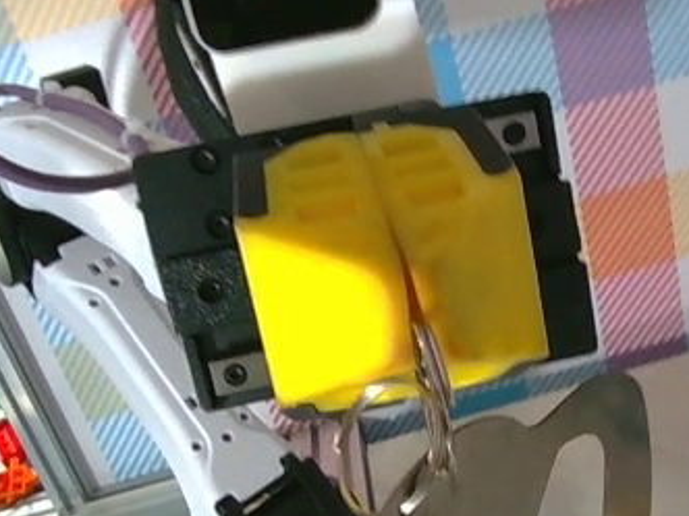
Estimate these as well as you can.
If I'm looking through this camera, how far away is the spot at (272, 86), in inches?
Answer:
7.8 in.
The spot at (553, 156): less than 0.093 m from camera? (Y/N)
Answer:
N.
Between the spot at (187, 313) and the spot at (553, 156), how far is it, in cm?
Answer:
9.8 cm.
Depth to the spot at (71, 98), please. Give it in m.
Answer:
0.469 m.
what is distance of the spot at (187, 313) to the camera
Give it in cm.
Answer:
19.8 cm.
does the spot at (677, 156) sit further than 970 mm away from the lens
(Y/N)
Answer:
N.
